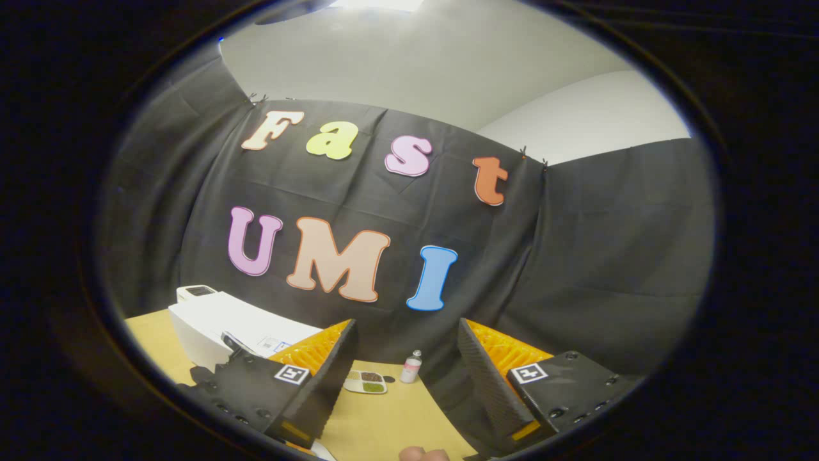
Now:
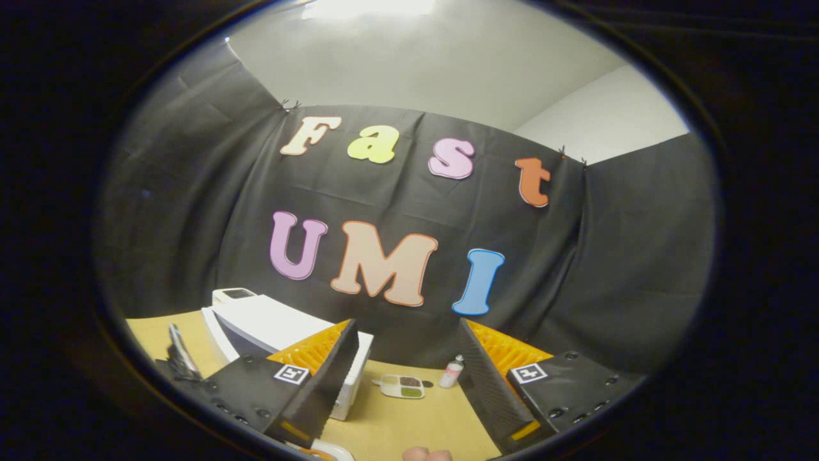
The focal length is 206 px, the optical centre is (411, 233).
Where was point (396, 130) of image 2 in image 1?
[356, 126]
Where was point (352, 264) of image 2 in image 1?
[307, 260]
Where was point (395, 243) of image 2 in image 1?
[348, 240]
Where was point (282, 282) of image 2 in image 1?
[240, 279]
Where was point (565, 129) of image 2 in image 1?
[528, 131]
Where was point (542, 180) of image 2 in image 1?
[499, 180]
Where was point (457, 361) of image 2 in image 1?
[414, 356]
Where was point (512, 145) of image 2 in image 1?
[471, 144]
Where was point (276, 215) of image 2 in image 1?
[234, 211]
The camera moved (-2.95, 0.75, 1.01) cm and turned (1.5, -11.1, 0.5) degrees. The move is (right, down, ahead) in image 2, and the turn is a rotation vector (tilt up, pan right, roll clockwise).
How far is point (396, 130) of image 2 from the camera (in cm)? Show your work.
Same point in image 1: (356, 126)
Lens distortion: too large to triangulate
Depth ~ 90.0 cm
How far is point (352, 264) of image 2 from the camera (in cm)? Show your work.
Same point in image 1: (307, 260)
Lens distortion: too large to triangulate
Depth ~ 78.5 cm
